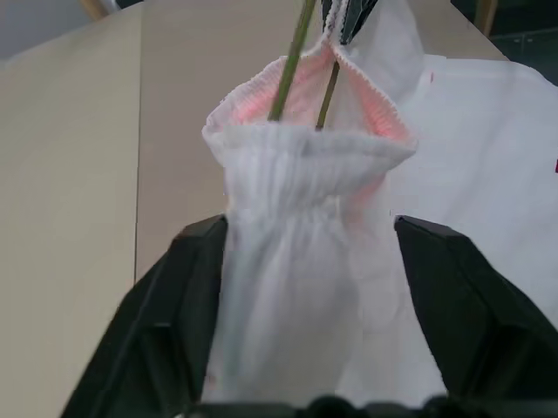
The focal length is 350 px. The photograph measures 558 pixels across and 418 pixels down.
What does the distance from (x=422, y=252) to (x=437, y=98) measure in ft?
0.938

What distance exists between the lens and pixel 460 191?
0.269 meters

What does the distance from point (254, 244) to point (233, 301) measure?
1.5 centimetres

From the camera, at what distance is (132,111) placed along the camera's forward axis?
1.495 ft

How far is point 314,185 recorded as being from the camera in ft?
0.297

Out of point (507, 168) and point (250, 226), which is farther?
point (507, 168)

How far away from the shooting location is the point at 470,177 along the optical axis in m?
0.273

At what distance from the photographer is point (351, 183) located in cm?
9.8

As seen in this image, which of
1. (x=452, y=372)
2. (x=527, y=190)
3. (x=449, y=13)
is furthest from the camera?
(x=449, y=13)

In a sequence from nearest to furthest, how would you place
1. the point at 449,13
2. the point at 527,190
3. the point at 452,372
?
the point at 452,372
the point at 527,190
the point at 449,13

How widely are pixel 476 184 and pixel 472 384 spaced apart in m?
0.238

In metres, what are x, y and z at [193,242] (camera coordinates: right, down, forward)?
(-0.018, 0.007, 0.075)

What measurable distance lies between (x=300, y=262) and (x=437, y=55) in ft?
1.164

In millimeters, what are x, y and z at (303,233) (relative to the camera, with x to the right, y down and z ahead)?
(7, 6, 92)

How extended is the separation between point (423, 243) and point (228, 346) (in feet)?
0.180

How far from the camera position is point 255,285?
0.085 m

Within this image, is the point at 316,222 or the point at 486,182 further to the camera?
the point at 486,182

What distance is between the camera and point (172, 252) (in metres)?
0.073

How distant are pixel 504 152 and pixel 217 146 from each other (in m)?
0.271

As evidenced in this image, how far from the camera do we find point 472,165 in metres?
0.277

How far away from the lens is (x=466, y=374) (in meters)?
0.070

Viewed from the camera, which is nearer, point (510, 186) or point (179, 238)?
point (179, 238)

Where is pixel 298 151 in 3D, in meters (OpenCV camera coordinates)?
(0.005, -0.015, 0.086)
